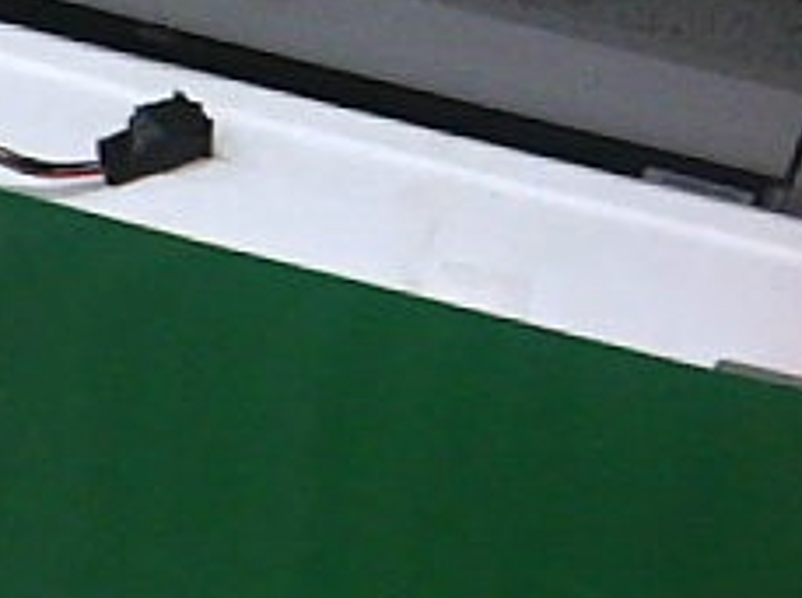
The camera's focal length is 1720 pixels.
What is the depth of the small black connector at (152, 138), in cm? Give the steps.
Physical size ≈ 4.0 cm
Opposite edges: (98, 159), (209, 118)
Size in the image = sqrt((209 - 98)^2 + (159 - 118)^2) = 118 px
Distance = focal length * physical size / size in the image = 1720 * 4.0 / 118 = 58.3 cm
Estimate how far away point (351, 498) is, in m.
0.383
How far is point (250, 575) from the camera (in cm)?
36.5
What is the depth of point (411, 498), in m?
0.385
